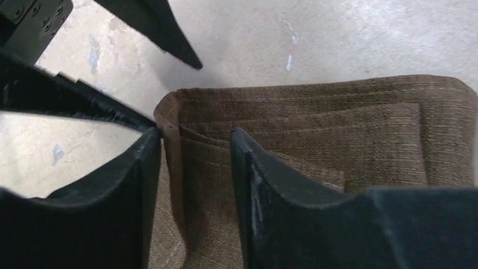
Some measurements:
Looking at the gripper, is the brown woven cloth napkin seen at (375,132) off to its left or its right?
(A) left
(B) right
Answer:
B
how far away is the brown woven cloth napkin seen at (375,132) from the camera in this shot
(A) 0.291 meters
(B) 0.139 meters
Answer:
B
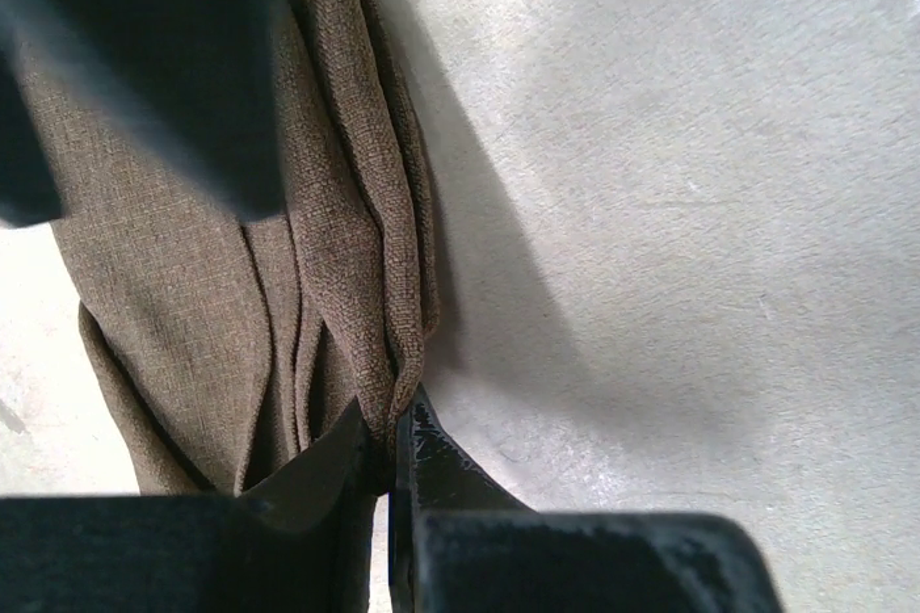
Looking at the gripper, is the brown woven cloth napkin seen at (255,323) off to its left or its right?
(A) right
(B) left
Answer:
B
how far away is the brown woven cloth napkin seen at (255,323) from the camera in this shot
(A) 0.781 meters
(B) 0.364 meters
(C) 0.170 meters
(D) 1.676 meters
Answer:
C
